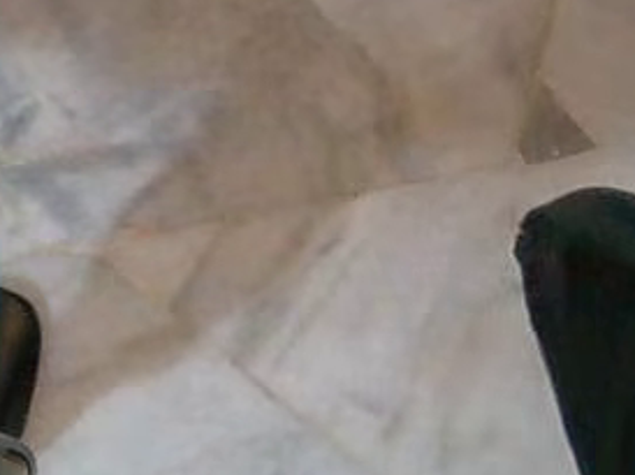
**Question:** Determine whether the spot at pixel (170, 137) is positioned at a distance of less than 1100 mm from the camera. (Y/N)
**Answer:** Y

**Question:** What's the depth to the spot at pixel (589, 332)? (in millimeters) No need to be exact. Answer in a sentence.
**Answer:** The distance from the camera to the spot at pixel (589, 332) is 95 mm.

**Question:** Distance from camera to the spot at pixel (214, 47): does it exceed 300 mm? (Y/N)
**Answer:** Y

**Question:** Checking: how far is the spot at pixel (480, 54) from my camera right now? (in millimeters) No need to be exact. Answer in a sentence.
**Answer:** From where the picture was taken, the spot at pixel (480, 54) is about 694 mm away.

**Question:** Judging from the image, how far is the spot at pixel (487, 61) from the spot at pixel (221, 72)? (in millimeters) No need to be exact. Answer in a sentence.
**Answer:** Between the spot at pixel (487, 61) and the spot at pixel (221, 72), the distance is 192 mm.

